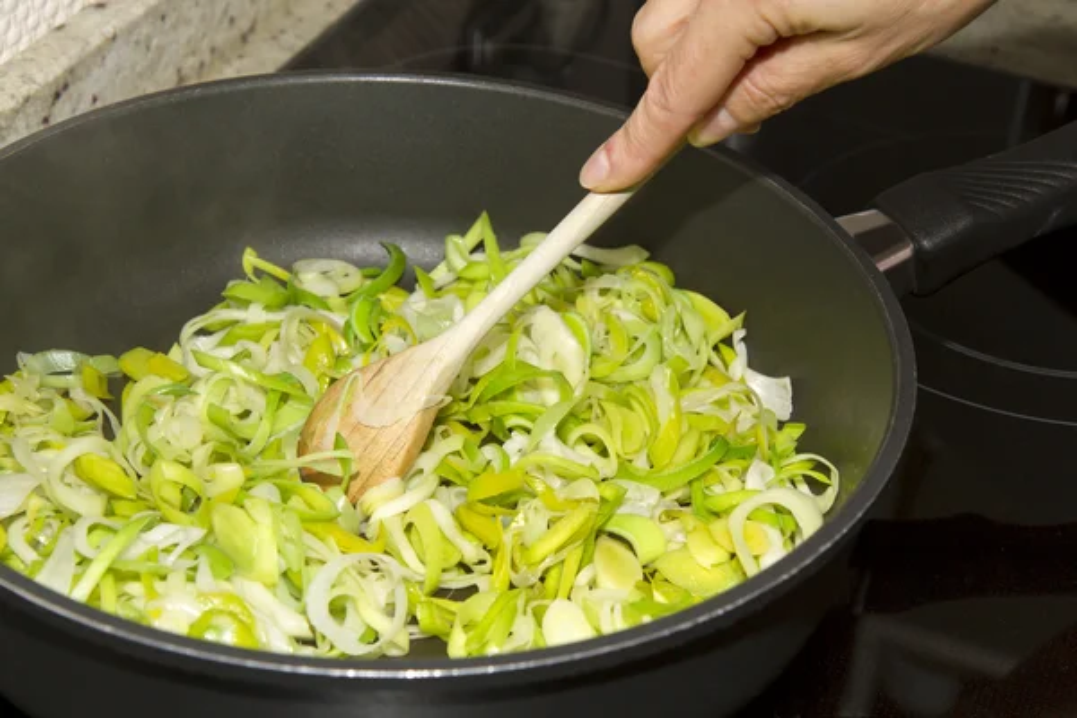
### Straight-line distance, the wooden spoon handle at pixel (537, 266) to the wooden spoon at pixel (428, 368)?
Roughly 49 mm

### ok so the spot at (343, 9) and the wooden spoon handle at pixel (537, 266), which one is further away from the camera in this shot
The spot at (343, 9)

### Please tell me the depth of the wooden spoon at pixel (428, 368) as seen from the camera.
Roughly 653 mm

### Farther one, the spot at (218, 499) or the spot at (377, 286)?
The spot at (377, 286)

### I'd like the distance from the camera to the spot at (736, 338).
Roughly 708 mm

